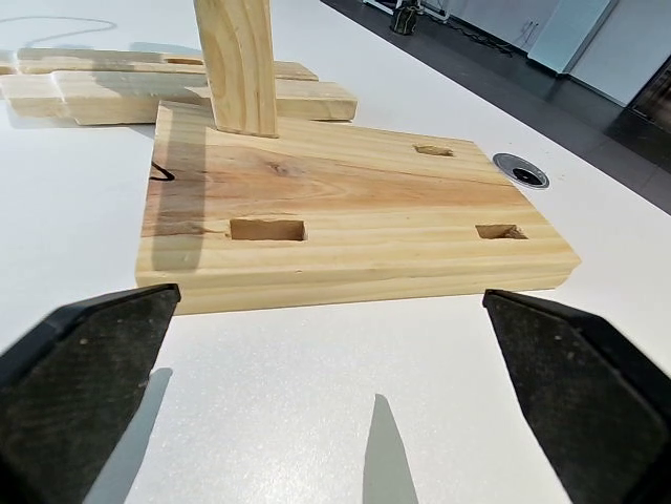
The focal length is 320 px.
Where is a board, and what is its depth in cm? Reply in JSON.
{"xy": [345, 215], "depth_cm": 16.2}
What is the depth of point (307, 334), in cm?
14.2
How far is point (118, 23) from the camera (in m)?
0.308
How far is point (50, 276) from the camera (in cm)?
12.9
